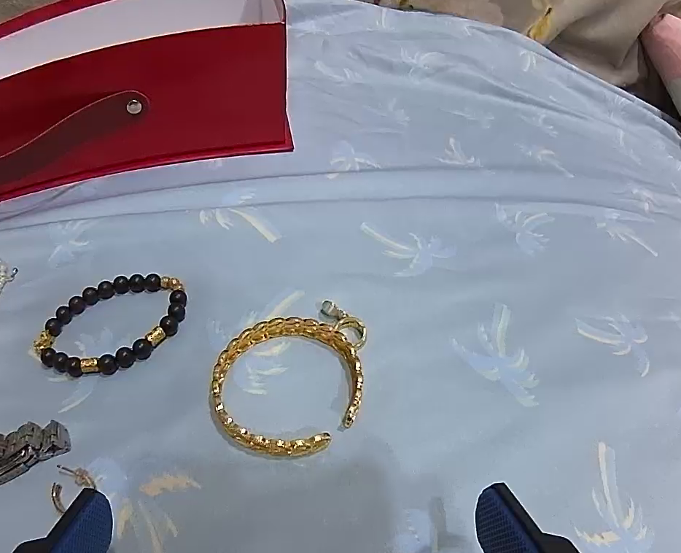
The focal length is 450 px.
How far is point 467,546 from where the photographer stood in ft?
0.423

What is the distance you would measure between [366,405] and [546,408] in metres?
0.079

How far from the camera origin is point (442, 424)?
0.164m

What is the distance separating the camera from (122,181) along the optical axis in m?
0.274

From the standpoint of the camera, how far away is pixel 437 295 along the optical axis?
215 mm

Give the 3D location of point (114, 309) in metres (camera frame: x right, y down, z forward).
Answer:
(-0.105, 0.012, 0.194)

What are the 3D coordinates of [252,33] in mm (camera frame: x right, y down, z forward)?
(-46, -145, 235)

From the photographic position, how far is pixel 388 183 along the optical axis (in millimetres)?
284

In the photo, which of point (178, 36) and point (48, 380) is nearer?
point (48, 380)

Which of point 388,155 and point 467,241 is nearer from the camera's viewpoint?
point 467,241

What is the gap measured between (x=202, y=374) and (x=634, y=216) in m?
0.335

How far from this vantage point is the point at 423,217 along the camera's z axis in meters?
0.260

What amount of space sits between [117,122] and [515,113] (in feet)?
1.167

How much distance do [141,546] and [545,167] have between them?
1.198ft

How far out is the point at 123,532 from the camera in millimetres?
121

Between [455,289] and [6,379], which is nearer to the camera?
[6,379]

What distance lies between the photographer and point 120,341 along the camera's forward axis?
7.10 inches
